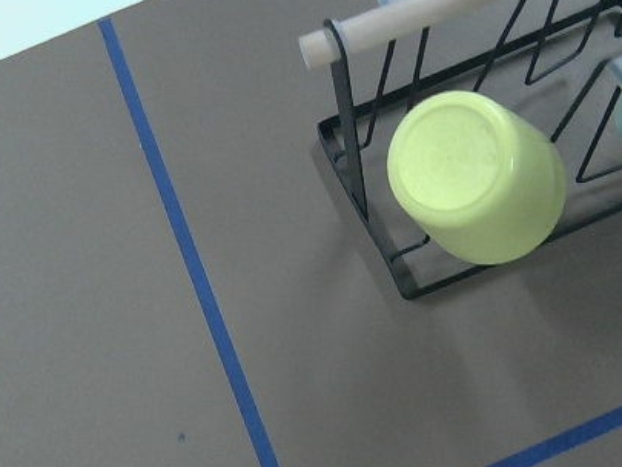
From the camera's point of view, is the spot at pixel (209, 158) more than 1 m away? nope
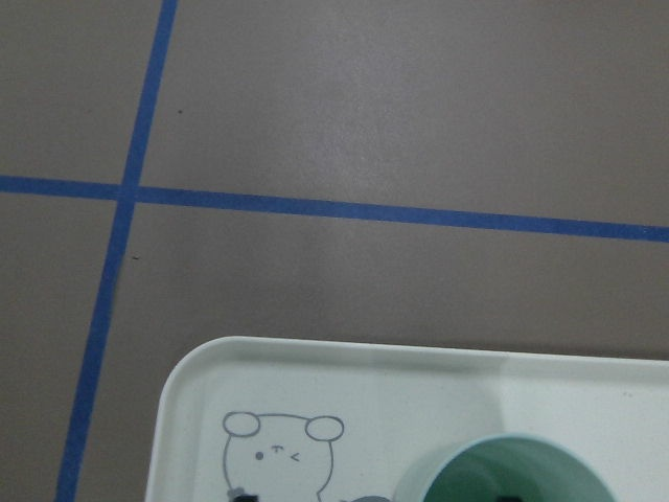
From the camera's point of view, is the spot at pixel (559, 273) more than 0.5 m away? nope
